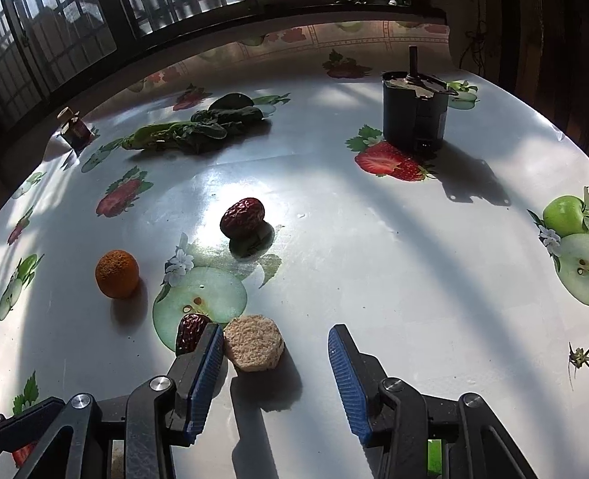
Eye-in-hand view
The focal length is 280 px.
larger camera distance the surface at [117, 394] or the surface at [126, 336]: the surface at [126, 336]
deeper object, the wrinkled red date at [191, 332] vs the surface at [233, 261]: the surface at [233, 261]
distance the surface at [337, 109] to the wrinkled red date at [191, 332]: 11 in
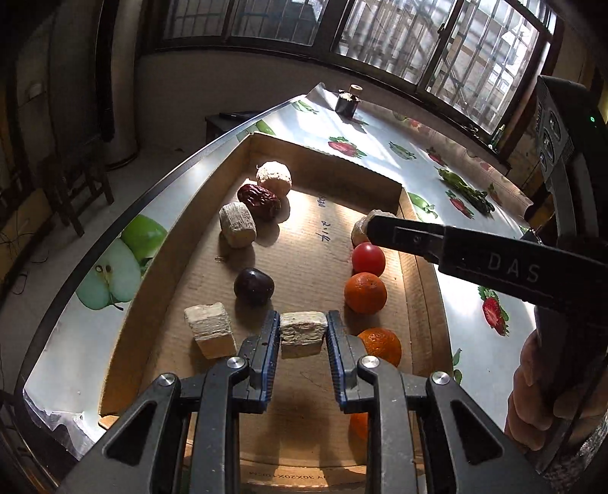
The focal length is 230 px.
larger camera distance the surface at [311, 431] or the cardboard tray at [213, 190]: the cardboard tray at [213, 190]
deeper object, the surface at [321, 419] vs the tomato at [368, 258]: the tomato at [368, 258]
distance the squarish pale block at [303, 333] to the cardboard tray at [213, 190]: 6 in
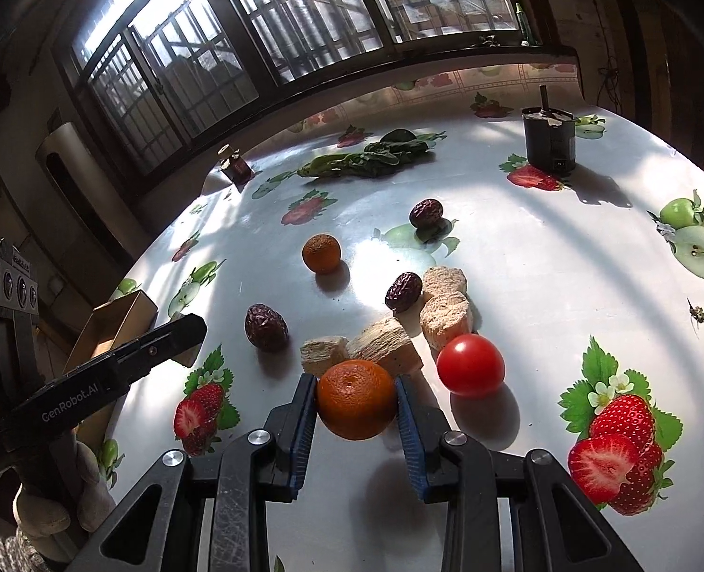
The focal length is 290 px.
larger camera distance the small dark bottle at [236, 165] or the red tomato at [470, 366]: the small dark bottle
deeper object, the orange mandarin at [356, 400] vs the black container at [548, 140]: the black container
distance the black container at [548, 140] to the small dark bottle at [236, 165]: 24 in
